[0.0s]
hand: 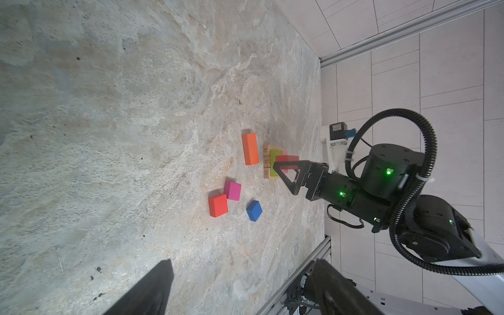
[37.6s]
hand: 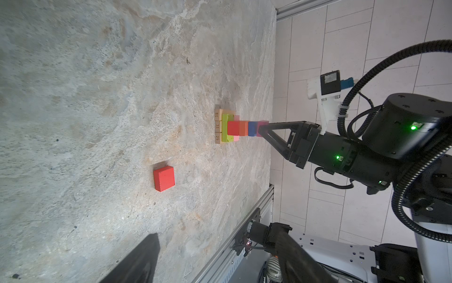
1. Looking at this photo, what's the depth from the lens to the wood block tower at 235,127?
0.351 m.
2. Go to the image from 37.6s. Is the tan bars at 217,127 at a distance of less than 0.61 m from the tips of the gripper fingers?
Yep.
